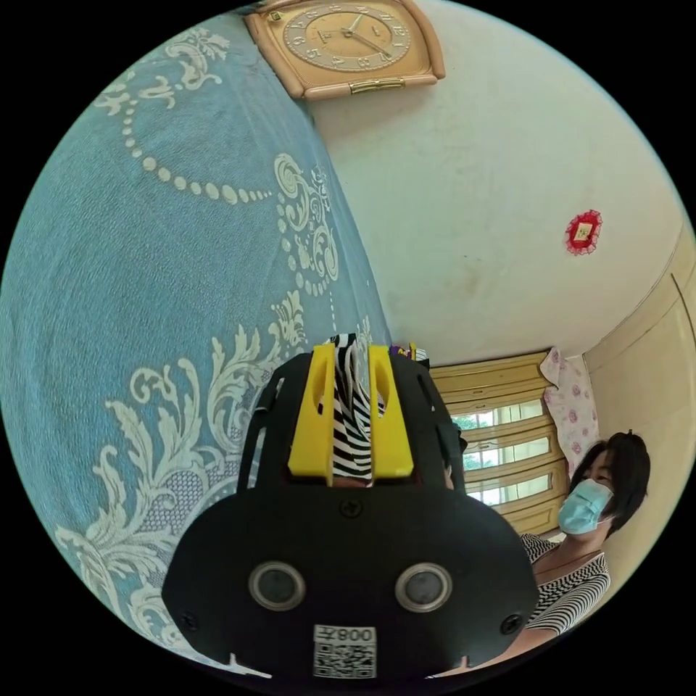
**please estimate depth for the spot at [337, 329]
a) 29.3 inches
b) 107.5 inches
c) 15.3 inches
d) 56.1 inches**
c) 15.3 inches

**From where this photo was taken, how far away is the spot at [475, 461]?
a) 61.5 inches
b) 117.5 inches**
a) 61.5 inches

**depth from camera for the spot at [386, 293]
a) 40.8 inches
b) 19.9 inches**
a) 40.8 inches

